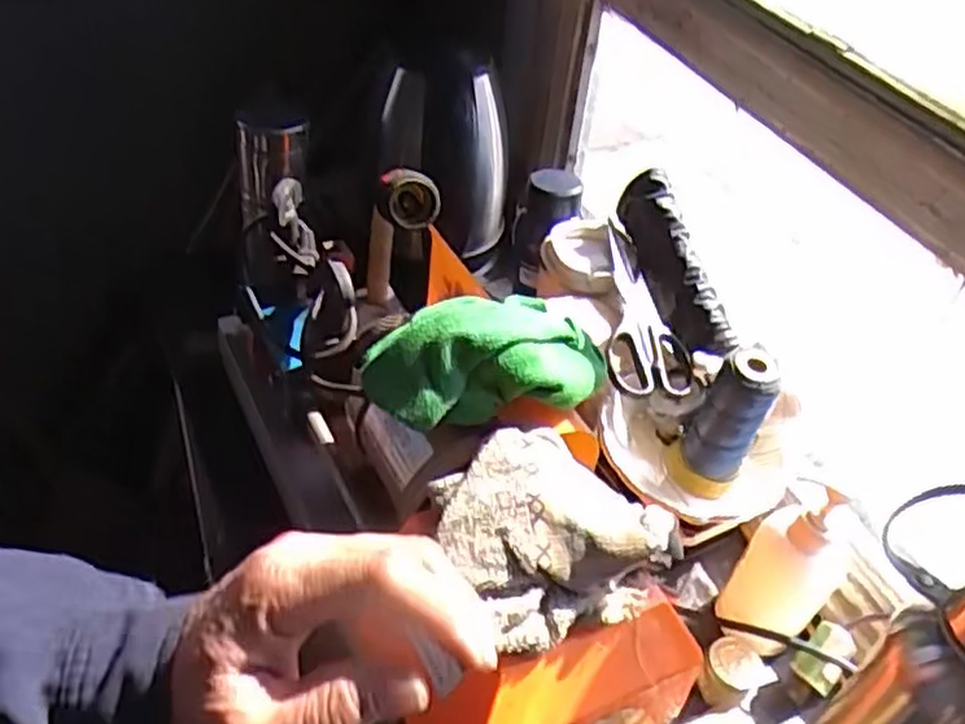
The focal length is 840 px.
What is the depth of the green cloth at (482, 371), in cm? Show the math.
Edges: (359, 383), (593, 342)
True span ~ 14.3 cm
Apparent span = sqrt((593 - 359)**2 + (383 - 342)**2) = 238 px
Depth = focal length * true span / apparent span = 840 * 14.3 / 238 = 50.5 cm
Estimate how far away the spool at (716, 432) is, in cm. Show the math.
Edges: (772, 356), (684, 490)
True span ~ 11.9 cm
Apparent span = sqrt((772 - 684)**2 + (490 - 356)**2) = 160 px
Depth = focal length * true span / apparent span = 840 * 11.9 / 160 = 62.5 cm
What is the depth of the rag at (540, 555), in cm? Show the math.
Edges: (498, 428), (610, 624)
True span ~ 12.0 cm
Apparent span = sqrt((610 - 498)**2 + (624 - 428)**2) = 226 px
Depth = focal length * true span / apparent span = 840 * 12.0 / 226 = 44.6 cm
